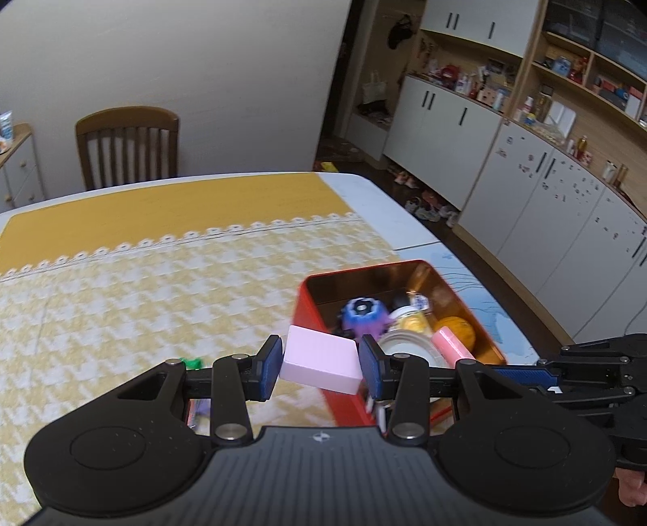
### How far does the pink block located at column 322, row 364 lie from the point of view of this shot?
5.4 inches.

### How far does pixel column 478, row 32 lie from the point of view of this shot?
55.6 inches.

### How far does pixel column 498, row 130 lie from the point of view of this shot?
62.9 inches.

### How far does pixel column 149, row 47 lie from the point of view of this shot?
28.4 inches.

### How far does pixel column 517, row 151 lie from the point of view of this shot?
59.9 inches.

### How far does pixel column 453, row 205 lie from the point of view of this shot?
83.5 inches.

